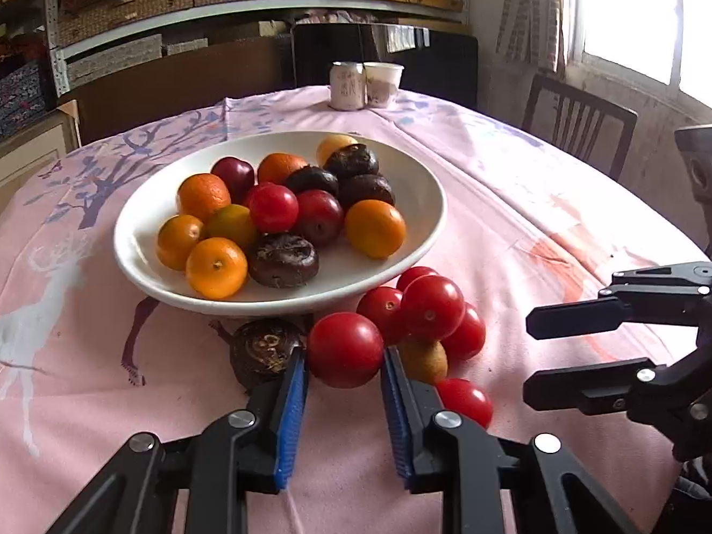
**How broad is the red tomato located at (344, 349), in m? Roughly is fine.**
0.03 m or so.

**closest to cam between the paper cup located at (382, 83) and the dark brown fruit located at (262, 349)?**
The dark brown fruit sits closer.

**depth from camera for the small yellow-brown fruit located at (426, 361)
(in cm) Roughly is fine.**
I'd say 14 cm.

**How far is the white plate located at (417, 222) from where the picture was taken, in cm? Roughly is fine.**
23 cm, roughly.

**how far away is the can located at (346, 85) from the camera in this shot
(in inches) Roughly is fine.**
The depth is 21 in.

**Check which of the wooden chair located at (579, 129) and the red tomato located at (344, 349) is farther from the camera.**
The wooden chair is deeper.

